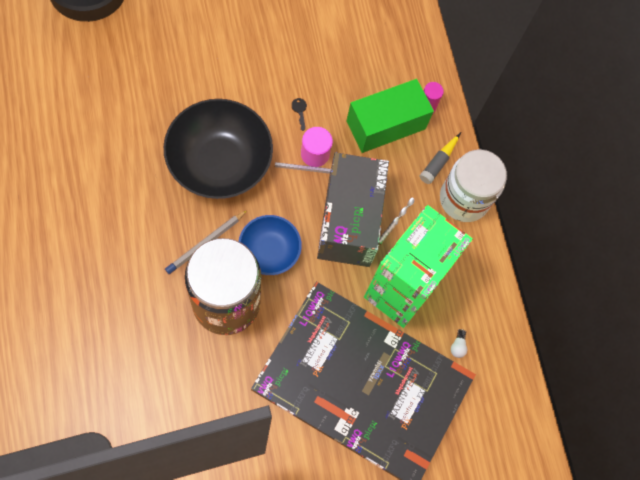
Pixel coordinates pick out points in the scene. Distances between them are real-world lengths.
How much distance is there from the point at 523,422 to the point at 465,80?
1.305 m

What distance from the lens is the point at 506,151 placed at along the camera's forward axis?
198.3cm

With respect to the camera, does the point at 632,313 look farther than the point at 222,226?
Yes

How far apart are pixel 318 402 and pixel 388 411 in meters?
0.086

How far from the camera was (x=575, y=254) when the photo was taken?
1.708 m

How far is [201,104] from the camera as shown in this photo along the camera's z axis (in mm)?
1123

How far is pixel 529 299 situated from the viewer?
2.000 meters

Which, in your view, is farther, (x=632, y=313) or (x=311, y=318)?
(x=632, y=313)

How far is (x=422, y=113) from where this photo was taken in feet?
3.692

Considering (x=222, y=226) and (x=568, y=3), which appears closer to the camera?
(x=222, y=226)

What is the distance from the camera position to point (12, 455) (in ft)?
3.274

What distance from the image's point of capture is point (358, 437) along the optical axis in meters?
1.028

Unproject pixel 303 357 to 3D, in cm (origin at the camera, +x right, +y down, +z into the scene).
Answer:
(-2.0, 14.5, 105.3)

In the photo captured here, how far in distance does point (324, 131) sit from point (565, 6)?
694 mm

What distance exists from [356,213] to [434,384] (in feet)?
0.763

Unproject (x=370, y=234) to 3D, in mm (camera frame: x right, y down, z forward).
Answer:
(62, -7, 1043)

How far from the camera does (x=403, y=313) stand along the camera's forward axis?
1.040m
